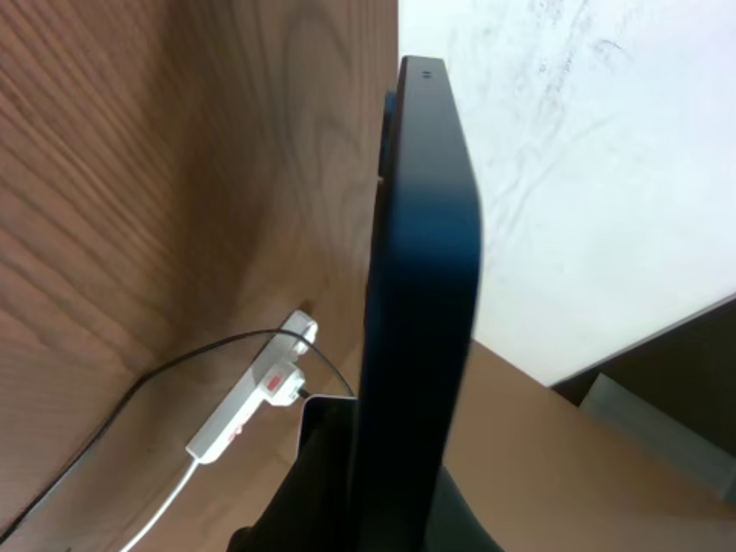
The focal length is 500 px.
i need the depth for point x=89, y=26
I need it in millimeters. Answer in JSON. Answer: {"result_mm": 203}
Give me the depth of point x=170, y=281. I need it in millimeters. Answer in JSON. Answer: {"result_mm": 360}
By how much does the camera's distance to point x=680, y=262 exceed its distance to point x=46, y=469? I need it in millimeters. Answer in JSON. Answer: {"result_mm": 82}
